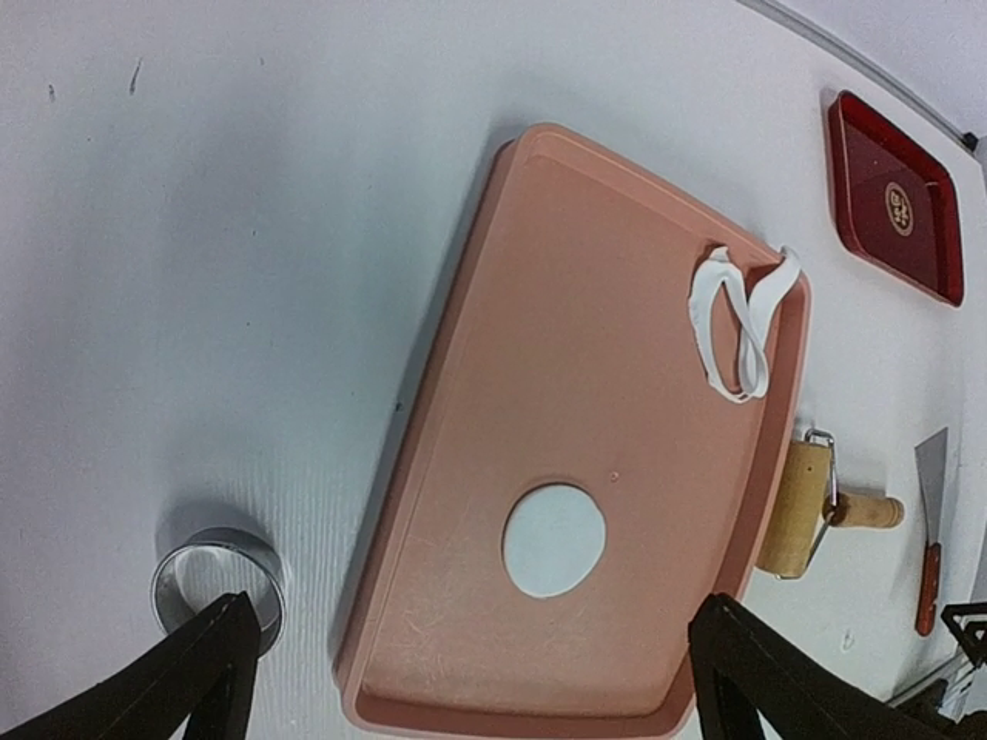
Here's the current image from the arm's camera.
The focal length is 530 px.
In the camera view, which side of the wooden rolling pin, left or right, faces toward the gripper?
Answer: left
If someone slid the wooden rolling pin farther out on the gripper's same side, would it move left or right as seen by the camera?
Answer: right
